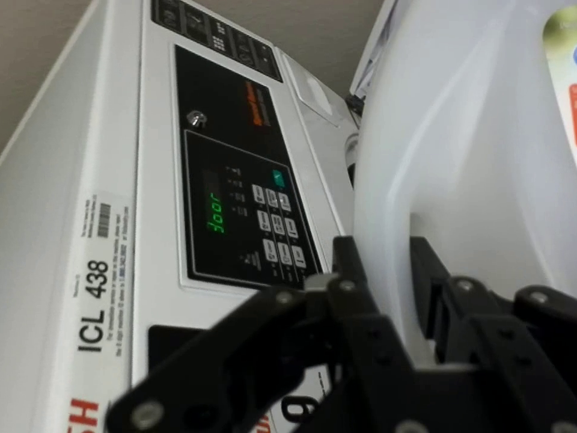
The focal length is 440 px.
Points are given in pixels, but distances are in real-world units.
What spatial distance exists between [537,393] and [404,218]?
9.0cm

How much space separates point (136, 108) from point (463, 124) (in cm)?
32.3

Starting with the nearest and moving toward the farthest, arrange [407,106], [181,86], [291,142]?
[407,106] → [181,86] → [291,142]

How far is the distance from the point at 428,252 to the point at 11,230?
482 millimetres

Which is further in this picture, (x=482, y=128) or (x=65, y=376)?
(x=65, y=376)

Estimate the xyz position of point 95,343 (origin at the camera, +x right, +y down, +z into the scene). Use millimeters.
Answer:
(-109, 72, 252)

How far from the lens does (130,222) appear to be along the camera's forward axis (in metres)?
0.321

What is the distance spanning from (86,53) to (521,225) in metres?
0.513

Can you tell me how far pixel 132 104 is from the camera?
16.32 inches

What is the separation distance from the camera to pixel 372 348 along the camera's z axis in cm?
9.2

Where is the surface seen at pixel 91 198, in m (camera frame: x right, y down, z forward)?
(-0.140, -0.013, 0.317)

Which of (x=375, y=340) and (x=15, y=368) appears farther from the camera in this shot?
(x=15, y=368)

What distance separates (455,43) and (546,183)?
0.234 ft

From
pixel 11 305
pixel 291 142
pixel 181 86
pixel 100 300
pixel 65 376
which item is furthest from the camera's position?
pixel 291 142

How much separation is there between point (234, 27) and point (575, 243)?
625 millimetres

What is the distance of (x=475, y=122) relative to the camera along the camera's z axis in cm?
18.2

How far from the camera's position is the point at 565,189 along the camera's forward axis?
186 millimetres

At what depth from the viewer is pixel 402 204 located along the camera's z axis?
162mm

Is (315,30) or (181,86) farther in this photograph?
(315,30)

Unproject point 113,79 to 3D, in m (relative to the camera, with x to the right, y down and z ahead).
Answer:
(-0.167, -0.131, 0.426)

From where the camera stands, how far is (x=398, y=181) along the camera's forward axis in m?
0.162

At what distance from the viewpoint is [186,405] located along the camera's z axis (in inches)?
3.30

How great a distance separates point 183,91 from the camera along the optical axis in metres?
0.477
